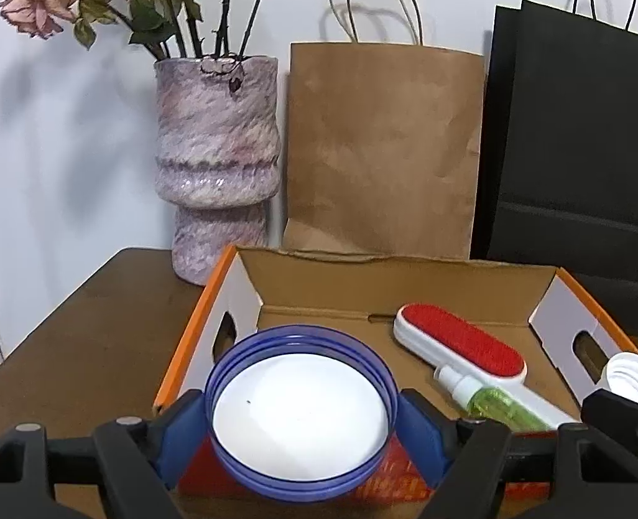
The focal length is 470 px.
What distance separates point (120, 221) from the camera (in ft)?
1.965

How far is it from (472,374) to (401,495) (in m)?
0.129

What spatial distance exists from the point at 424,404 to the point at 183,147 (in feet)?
1.178

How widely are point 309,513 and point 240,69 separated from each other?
356 millimetres

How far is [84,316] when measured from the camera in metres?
0.419

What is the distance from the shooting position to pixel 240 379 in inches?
6.16

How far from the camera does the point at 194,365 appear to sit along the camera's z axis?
10.68 inches

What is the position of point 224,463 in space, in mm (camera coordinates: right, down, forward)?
(-29, 63, 133)

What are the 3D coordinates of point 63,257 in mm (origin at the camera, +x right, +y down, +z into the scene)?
(-389, -6, 634)

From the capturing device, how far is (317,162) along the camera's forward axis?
1.590 ft

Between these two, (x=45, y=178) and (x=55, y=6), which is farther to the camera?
(x=45, y=178)

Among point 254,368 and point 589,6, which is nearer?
point 254,368

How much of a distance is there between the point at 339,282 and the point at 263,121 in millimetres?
171

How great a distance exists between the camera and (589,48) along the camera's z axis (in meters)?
0.356

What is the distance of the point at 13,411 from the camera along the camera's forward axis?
0.940ft

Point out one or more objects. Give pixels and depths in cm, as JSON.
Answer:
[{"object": "small green spray bottle", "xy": [490, 402], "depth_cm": 30.1}, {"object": "orange cardboard box", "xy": [580, 327], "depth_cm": 36.5}, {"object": "black paper bag", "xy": [599, 144], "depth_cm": 38.6}, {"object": "brown paper bag", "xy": [381, 150], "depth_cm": 45.9}, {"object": "wooden table", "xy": [83, 343], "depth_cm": 37.8}, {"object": "large blue-rimmed lid", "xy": [300, 411], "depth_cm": 14.9}]

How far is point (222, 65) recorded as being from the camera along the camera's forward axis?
1.249ft

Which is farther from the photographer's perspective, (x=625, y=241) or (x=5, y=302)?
(x=5, y=302)
